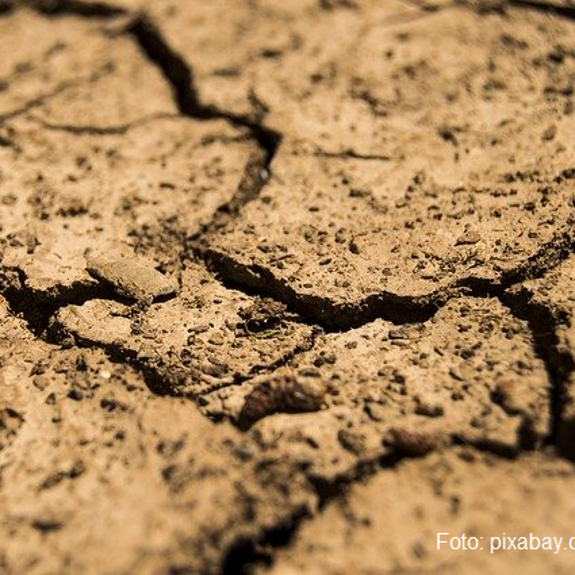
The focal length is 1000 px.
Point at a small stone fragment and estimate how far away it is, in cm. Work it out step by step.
Location: (131, 278)
Edges: (87, 261), (176, 292)
Size in pixels = sqrt((176 - 87)^2 + (292 - 261)^2) = 94 px
Physical size ≈ 2.8 cm
Distance = focal length * physical size / size in pixels = 1000 * 2.8 / 94 = 29.8 cm
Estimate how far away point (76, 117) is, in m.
0.357
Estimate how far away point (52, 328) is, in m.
0.285
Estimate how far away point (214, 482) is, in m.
0.244
